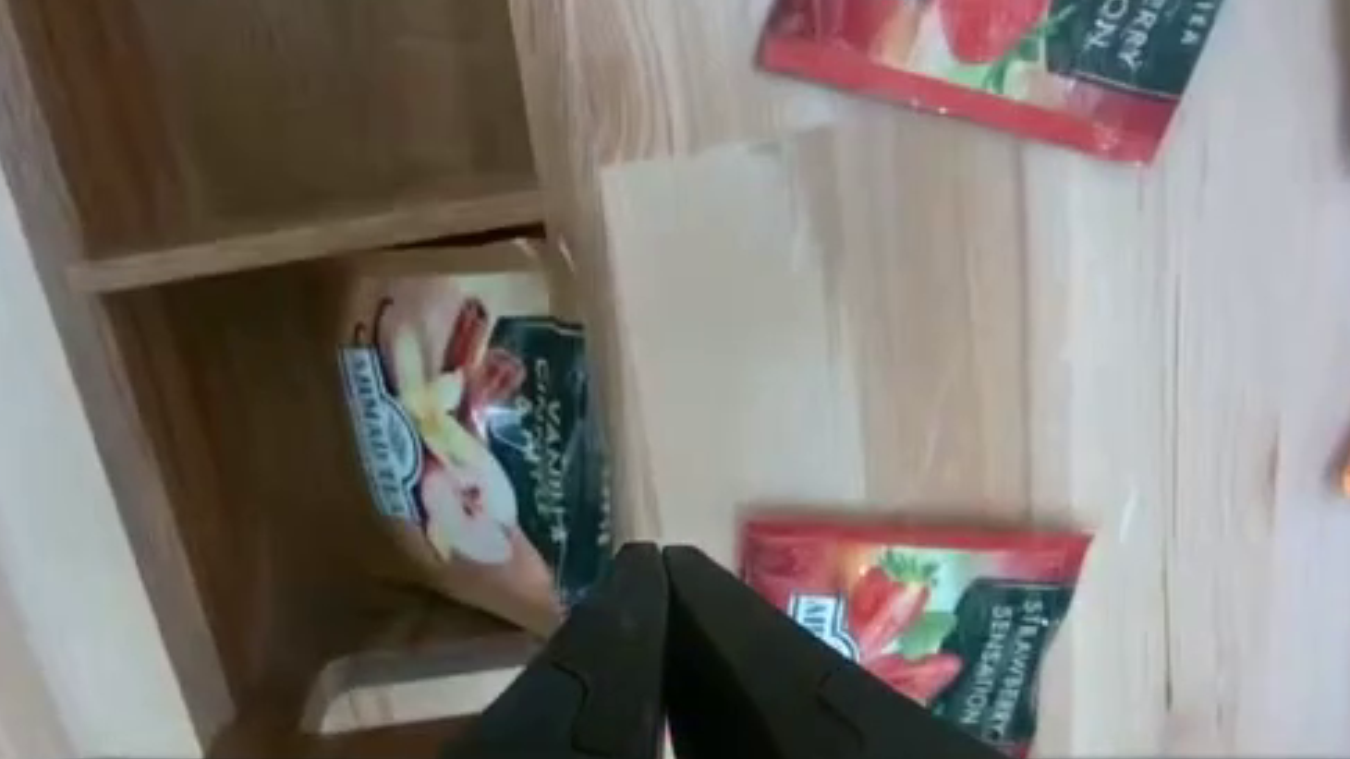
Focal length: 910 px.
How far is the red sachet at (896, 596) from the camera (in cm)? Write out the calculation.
Real size ≈ 7.3 cm
Endpoints: (741, 549), (1049, 642)
Apparent size = √((1049 − 741)² + (642 − 549)²) = 322 px
Distance = focal length × real size / apparent size = 910 × 7.3 / 322 = 20.6 cm
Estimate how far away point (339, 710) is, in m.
0.152
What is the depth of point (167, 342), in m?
0.138
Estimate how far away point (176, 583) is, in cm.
13.9
